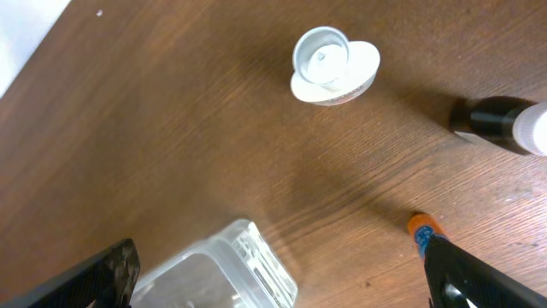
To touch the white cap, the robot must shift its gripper 140 mm right, 25 mm up and 71 mm forward.
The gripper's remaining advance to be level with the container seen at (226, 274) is 101 mm.
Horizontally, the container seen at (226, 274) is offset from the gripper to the left.
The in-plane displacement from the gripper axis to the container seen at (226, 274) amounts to 39 mm left and 122 mm down.
